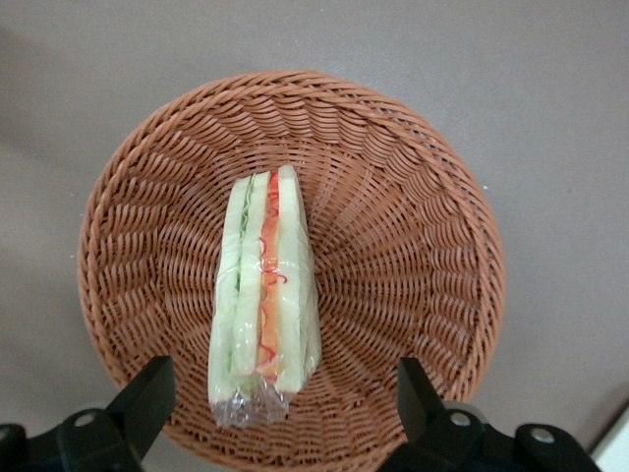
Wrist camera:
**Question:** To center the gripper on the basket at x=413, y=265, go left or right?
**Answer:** Right, no doubt.

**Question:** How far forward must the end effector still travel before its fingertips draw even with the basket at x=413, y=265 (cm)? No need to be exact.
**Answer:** Around 13 centimeters forward.

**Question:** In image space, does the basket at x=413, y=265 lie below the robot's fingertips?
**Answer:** No.

